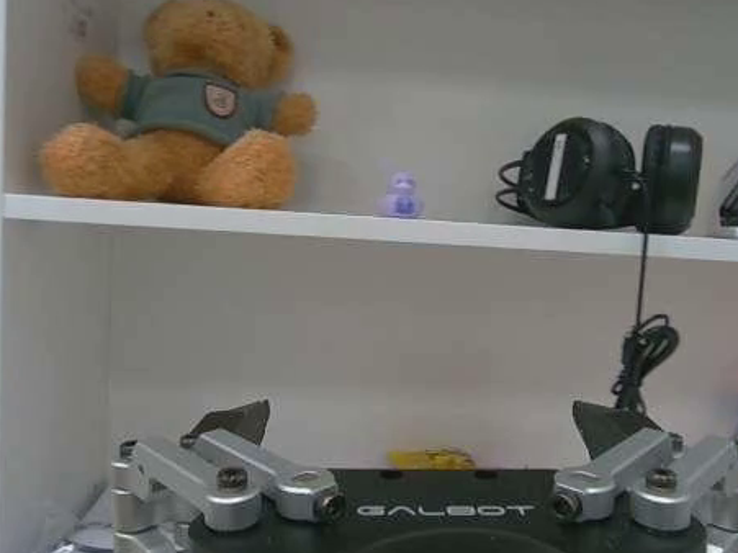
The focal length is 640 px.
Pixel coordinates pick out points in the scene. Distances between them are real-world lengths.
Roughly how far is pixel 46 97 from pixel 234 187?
0.596 feet

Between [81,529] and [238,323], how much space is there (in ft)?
0.847

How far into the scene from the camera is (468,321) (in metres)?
0.760

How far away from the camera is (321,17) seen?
2.347 feet

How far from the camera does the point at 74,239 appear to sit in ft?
2.060

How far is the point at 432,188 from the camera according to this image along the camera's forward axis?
742 millimetres

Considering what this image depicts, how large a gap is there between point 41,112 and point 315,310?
1.134 ft

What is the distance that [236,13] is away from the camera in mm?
622

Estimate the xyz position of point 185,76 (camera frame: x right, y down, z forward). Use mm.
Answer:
(-174, -191, 610)

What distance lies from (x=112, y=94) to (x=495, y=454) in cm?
58.3

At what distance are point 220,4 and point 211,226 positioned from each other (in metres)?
0.259

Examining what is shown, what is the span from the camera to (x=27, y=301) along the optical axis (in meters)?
0.539

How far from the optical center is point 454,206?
2.446 ft

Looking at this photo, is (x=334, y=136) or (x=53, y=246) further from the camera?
(x=334, y=136)

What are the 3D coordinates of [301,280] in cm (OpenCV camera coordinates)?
(-7.7, 0.5, 74.4)

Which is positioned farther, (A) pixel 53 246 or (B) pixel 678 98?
(B) pixel 678 98

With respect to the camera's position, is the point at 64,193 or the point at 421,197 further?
the point at 421,197

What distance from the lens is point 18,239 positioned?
1.702 feet

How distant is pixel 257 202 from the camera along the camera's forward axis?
1.758 feet

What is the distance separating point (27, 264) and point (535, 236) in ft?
1.370

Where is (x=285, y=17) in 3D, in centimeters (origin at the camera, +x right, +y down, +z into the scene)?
(-9.3, -29.0, 71.3)
